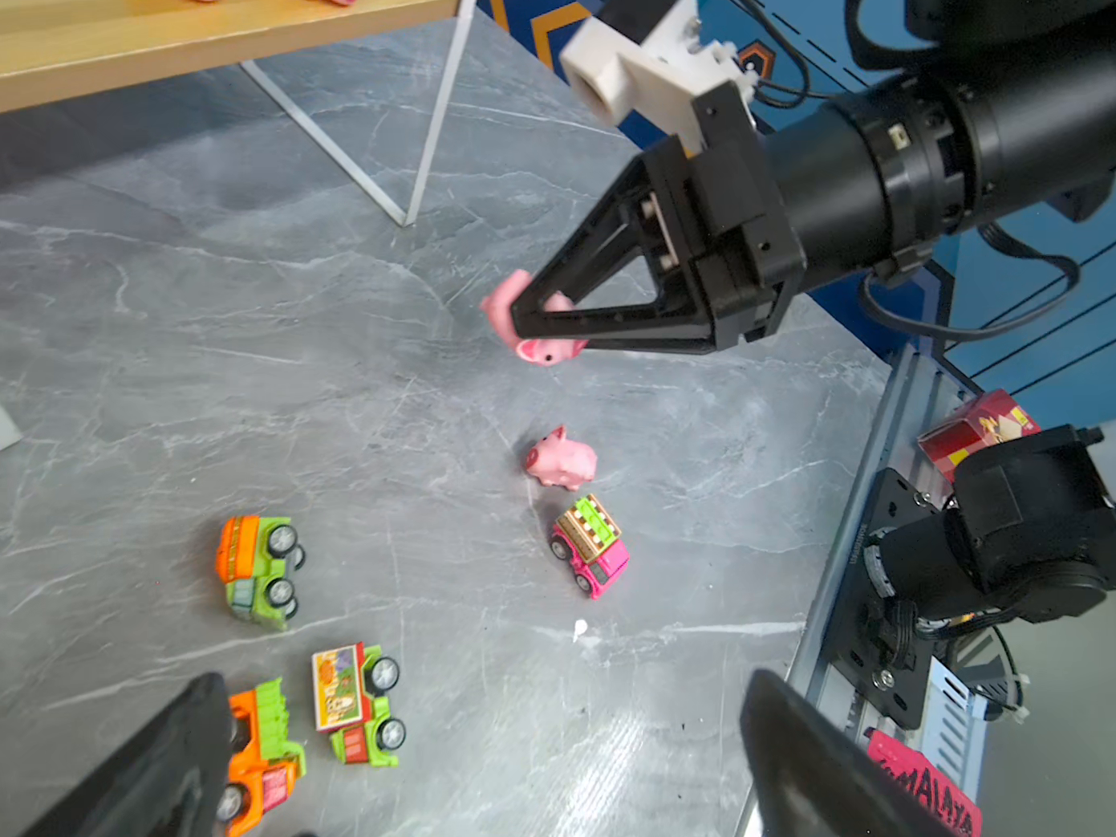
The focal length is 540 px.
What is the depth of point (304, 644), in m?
0.262
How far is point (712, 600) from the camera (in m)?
0.355
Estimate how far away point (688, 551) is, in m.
0.369
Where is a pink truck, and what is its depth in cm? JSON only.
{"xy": [585, 532], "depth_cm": 31.1}
